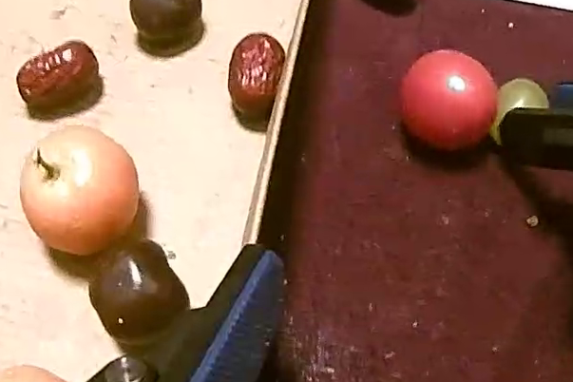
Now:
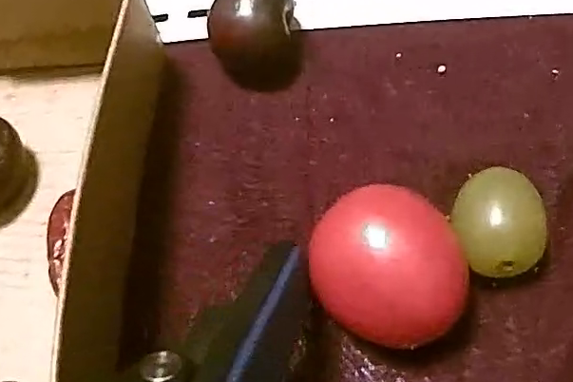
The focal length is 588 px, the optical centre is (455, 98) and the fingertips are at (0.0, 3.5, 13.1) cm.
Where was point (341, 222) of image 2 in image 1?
[434, 71]
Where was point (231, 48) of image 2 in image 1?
out of view
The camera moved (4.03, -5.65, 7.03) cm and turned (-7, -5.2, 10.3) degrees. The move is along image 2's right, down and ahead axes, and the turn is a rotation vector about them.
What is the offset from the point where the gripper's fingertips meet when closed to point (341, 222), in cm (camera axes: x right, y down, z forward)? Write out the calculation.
Match in image 1: (434, 71)
Lens distortion: small
Without the rotation = (434, 71) rotated by (7, 5.2, -10.3) degrees = (476, -2)
Parallax in y = -2 - 222 = -224 px
Pixels from centre = -2 - 98 = -100 px
Depth = (focal length · move down - pixels from centre · move ahead) / parallax = (588 · (-5.65) - (-100) · 7.03) / (-224) = (-3322.2 - (-703)) / (-224) = -2619.2 / (-224) = 11.7 cm
Right of the camera = (x - centre x) · depth / focal length = (341 - 455) · 11.7 / 588 = -2.3 cm
Down from the camera = (y - centre y) · depth / focal length = (222 - 98) · 11.7 / 588 = 2.5 cm
Offset = (right, down, depth) - fingertips = (-2.3, 2.5, 11.7) - (0.0, 3.5, 13.1) = (-2.3, -1.0, -1.4) cm
Between the fingers? maybe
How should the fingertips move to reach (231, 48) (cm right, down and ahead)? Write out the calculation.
Match in image 1: out of view, so can't triangulate
Depth by eye ≈ 15.3 cm
Right of the camera ≈ -6.2 cm
Down from the camera ≈ -1.4 cm
Offset = (right, down, depth) - fingertips = (-6.2, -1.4, 15.3) - (0.0, 3.5, 13.1) = (-6.2, -4.9, 2.2) cm
Between the fingers? no
